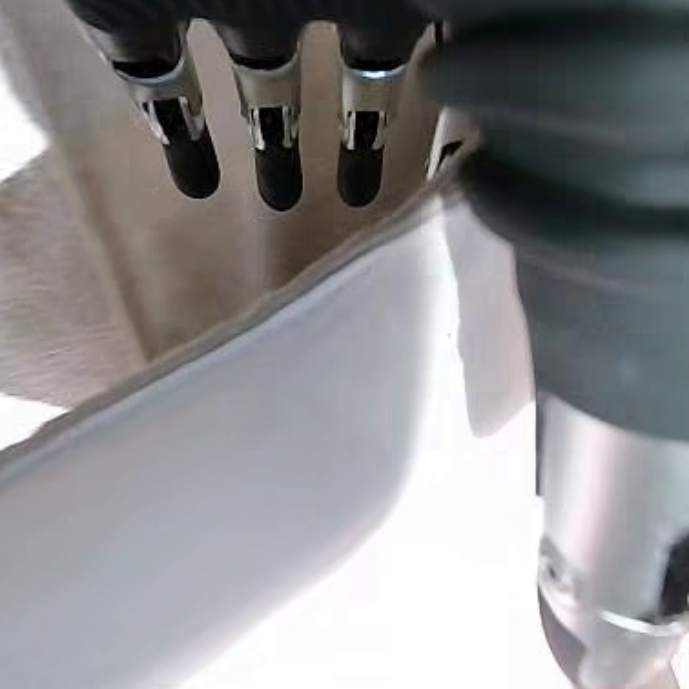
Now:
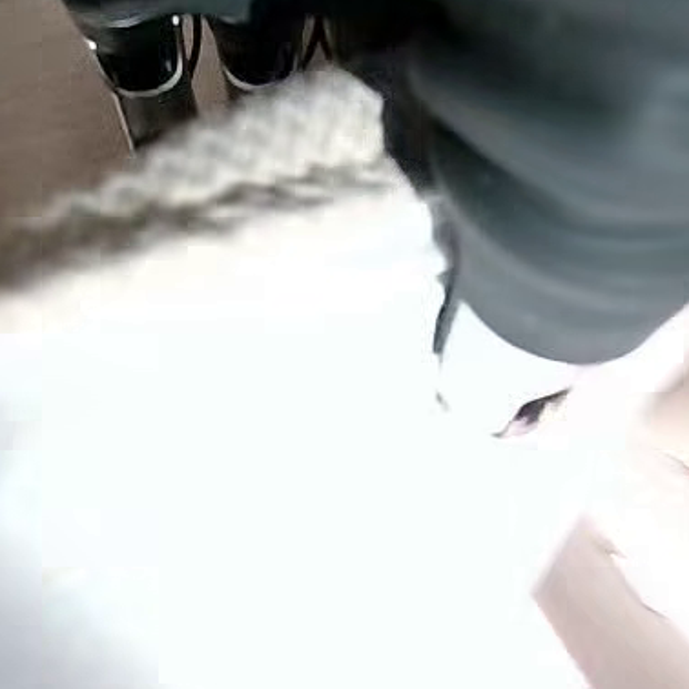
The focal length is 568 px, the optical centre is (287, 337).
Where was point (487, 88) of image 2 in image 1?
on the gripper
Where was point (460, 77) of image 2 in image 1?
on the gripper
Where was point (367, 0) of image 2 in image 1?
on the gripper
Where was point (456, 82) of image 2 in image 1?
on the gripper
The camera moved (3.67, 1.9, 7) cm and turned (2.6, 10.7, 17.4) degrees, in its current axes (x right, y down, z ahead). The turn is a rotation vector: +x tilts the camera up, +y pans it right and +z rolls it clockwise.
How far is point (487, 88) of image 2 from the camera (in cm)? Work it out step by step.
Match in image 1: it moves with the camera, so can't triangulate
Depth ≈ 6.6 cm
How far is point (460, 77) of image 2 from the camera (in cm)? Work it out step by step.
Match in image 1: it moves with the camera, so can't triangulate
Depth ≈ 6.8 cm
